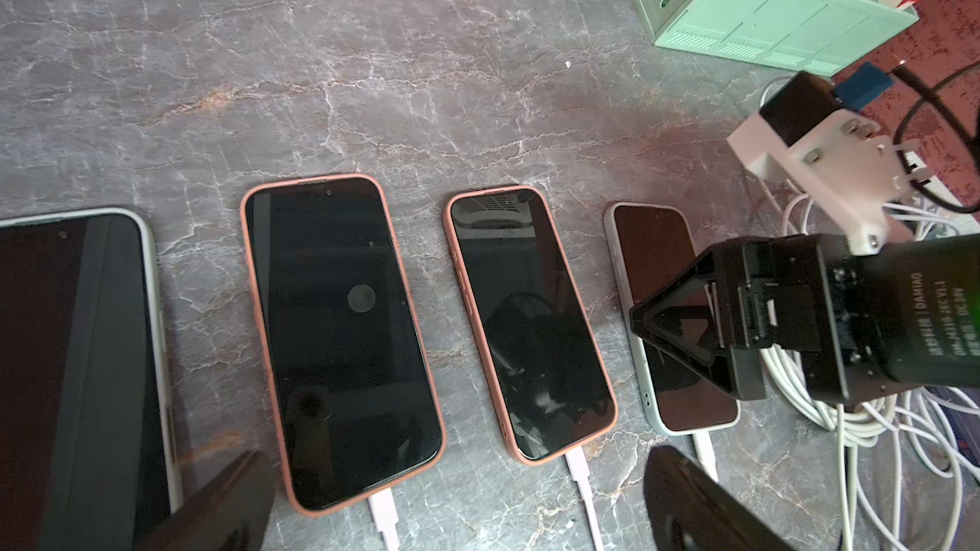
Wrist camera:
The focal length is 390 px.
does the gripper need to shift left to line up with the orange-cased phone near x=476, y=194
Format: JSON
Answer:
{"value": false}
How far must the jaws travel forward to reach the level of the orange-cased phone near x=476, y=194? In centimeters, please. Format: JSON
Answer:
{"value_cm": 17.4}
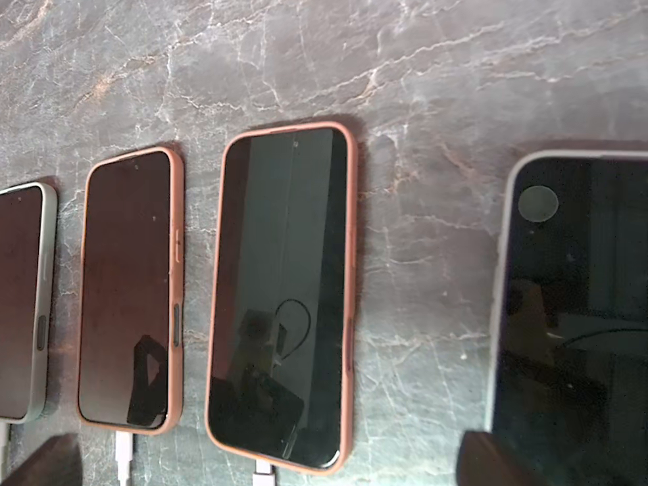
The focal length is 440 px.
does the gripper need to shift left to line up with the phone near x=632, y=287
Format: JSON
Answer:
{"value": false}
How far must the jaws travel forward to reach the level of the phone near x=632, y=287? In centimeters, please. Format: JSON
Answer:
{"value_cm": 6.6}
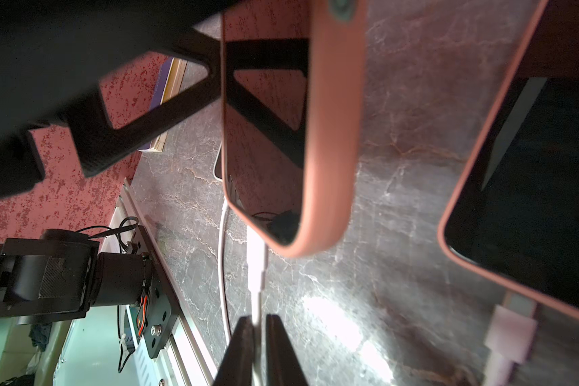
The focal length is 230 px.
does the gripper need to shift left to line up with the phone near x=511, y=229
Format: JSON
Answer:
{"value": false}
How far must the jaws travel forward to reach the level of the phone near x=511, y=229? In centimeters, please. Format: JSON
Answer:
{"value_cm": 1.5}
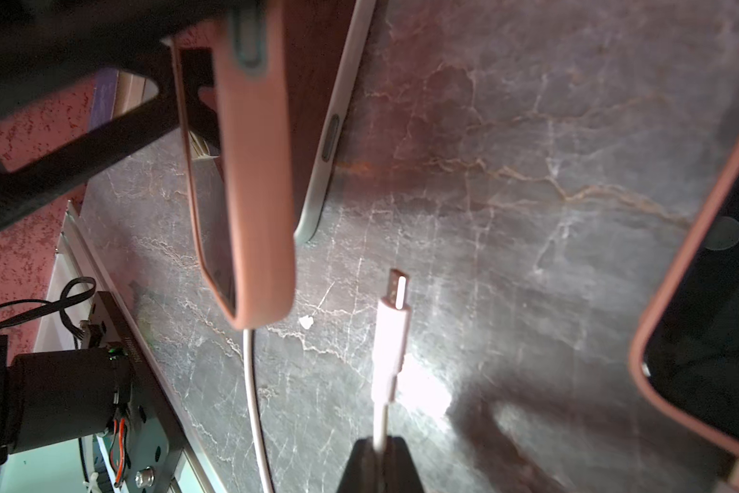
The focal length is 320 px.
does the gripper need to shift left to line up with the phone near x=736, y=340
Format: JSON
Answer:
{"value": false}
